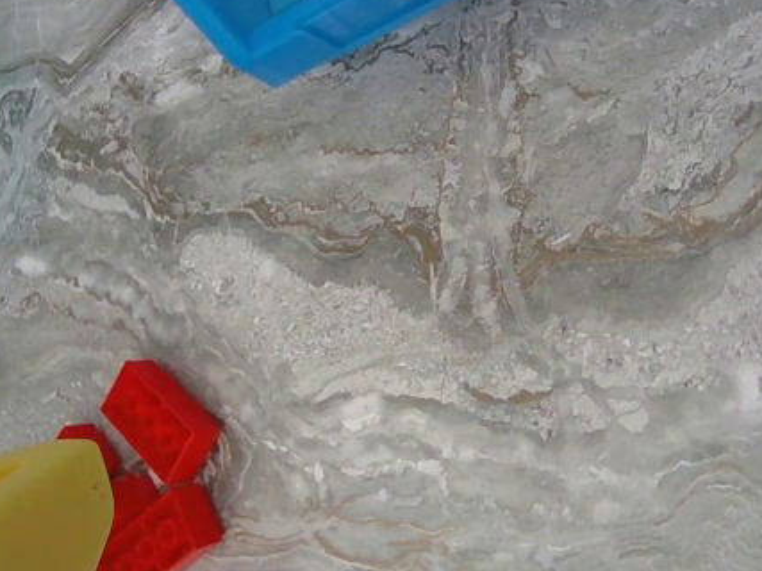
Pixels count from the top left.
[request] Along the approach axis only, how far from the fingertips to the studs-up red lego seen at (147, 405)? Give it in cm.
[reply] about 21.1 centimeters
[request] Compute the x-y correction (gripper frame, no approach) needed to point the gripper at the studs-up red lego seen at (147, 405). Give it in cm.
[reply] 15.3 centimeters left, then 17.7 centimeters down
